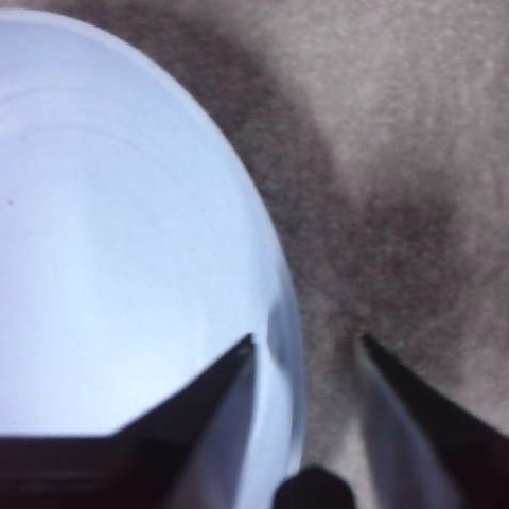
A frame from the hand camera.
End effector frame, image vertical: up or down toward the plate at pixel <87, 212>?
up

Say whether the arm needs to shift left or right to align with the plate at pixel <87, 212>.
left

